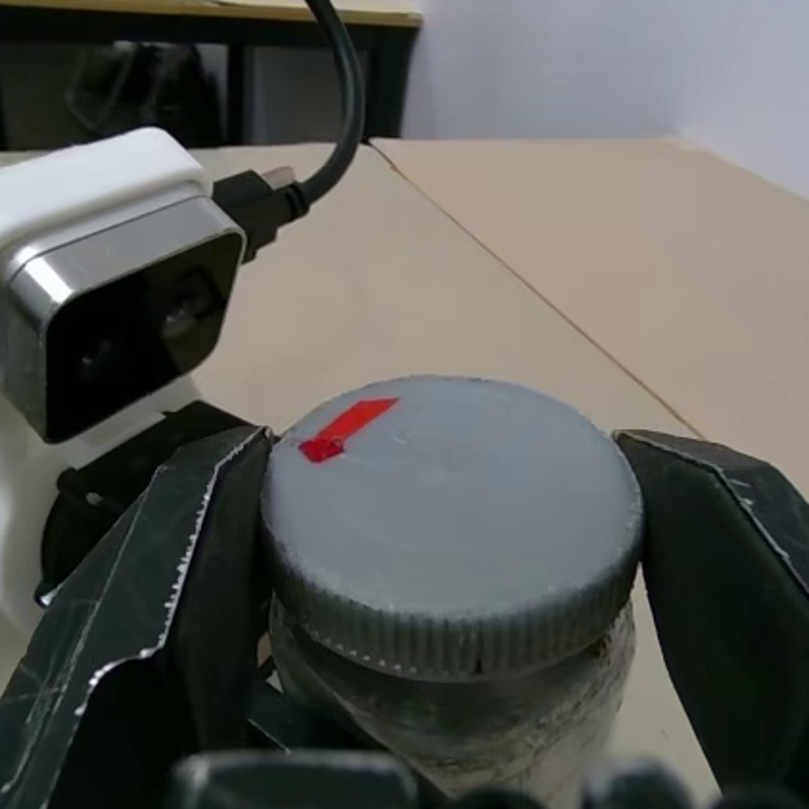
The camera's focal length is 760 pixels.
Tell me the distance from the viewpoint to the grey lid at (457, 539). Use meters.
approximately 0.084 m

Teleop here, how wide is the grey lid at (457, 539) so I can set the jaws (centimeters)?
approximately 4.3 cm

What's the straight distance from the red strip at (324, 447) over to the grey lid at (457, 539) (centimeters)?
approximately 2.4 cm

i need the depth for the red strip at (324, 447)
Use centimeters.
approximately 9.9 cm

